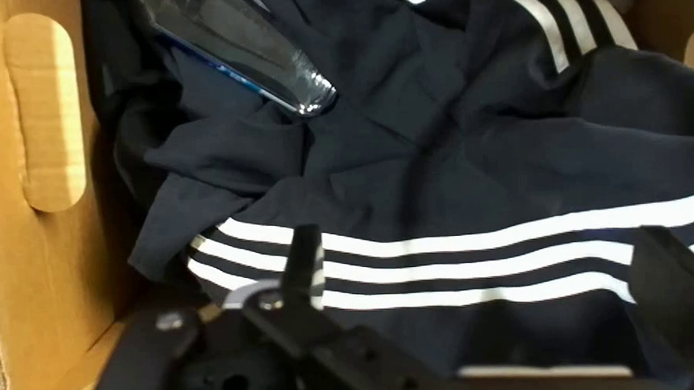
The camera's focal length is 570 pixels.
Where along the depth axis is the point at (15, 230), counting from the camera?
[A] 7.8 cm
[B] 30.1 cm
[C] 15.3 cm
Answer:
B
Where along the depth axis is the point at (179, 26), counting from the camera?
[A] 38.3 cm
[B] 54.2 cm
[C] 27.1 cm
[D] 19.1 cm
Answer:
A
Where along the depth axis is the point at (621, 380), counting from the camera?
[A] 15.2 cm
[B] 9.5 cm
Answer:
B
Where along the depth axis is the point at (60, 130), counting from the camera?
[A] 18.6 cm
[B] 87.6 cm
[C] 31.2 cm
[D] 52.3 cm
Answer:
C
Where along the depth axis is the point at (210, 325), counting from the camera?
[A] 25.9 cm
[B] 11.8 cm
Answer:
B
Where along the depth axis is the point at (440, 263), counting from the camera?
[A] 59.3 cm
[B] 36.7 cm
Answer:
B
